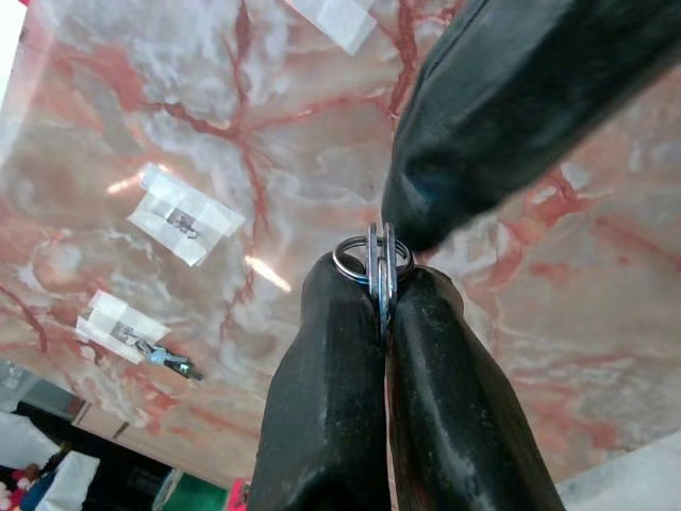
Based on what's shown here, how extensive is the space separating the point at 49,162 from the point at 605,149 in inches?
22.00

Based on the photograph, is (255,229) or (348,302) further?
(255,229)

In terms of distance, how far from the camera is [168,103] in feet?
1.32

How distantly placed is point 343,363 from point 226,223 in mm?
425

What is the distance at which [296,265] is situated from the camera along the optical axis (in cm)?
48.3

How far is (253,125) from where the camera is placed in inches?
15.85

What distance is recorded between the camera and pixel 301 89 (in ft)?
1.25

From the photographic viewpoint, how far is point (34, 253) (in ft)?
1.73

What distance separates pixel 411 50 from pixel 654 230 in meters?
0.29

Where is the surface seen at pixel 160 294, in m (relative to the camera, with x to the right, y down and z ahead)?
(-0.231, 0.048, 0.535)

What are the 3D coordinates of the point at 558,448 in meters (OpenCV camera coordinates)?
(0.308, 0.274, 0.597)

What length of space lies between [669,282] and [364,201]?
32.9 cm

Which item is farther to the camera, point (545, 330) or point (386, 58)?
point (545, 330)

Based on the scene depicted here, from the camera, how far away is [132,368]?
623mm

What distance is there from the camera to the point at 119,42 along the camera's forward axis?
0.38 metres

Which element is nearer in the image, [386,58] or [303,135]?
[386,58]

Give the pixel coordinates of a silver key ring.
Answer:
(372, 260)

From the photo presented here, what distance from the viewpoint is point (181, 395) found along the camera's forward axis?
2.104 ft
